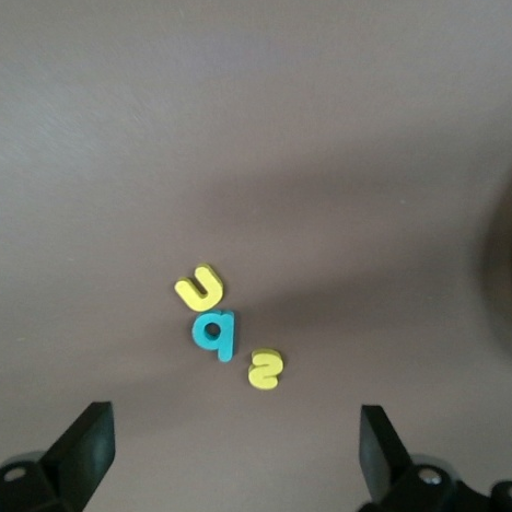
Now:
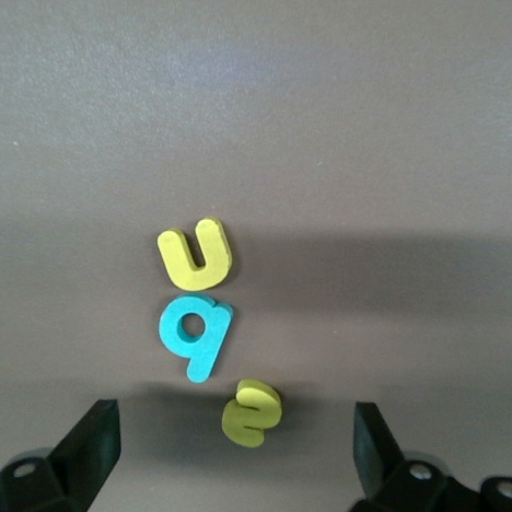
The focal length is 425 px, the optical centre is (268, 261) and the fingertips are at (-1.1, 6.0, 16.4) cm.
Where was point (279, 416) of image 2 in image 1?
[282, 365]
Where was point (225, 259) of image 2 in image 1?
[219, 286]
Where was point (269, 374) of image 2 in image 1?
[270, 342]
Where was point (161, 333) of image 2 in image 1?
[195, 340]
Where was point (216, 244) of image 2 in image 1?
[210, 279]
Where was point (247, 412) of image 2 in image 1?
[262, 368]
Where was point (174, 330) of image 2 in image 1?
[203, 336]
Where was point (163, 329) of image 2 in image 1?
[196, 338]
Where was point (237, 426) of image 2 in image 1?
[258, 377]
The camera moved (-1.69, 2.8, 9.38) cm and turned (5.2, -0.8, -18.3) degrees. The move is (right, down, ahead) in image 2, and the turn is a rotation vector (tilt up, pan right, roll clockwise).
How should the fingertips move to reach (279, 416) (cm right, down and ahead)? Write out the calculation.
In image 1: (282, 365)
Lens distortion: small
Corrected for the turn = (282, 365) rotated by (-5.2, 0.8, 18.3) degrees = (248, 406)
Disparity in x = 248 - 279 = -31 px
Pixels from centre = 248 - 268 = -20 px
Depth = (focal length * move right - pixels from centre * move ahead) / disparity = (425 * (-1.69) - (-20) * 9.38) / (-31) = (-718.25 - (-187.6)) / (-31) = -530.65 / (-31) = 17.1 cm
Right of the camera = (x - centre x) * depth / focal length = (279 - 268) * 17.1 / 425 = 0.4 cm
Down from the camera = (y - centre y) * depth / focal length = (416 - 261) * 17.1 / 425 = 6.2 cm
Offset = (right, down, depth) - fingertips = (0.4, 6.2, 17.1) - (-1.1, 6.0, 16.4) = (1.5, 0.2, 0.7) cm
Between the fingers? maybe
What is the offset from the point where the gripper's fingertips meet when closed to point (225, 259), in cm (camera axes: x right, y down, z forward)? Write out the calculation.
In image 1: (219, 286)
Lens distortion: small
Corrected for the turn = (219, 286) rotated by (-5.2, 0.8, 18.3) degrees = (213, 308)
Disparity in y = 308 - 259 = 49 px
Pixels from centre = 308 - 261 = 47 px
Depth = (focal length * move down - pixels from centre * move ahead) / disparity = (425 * 2.8 - 47 * 9.38) / 49 = (1190 - 440.86) / 49 = 749.14 / 49 = 15.3 cm
Right of the camera = (x - centre x) * depth / focal length = (225 - 268) * 15.3 / 425 = -1.5 cm
Down from the camera = (y - centre y) * depth / focal length = (259 - 261) * 15.3 / 425 = -0.1 cm
Offset = (right, down, depth) - fingertips = (-1.5, -0.1, 15.3) - (-1.1, 6.0, 16.4) = (-0.4, -6.1, -1.1) cm
Between the fingers? no
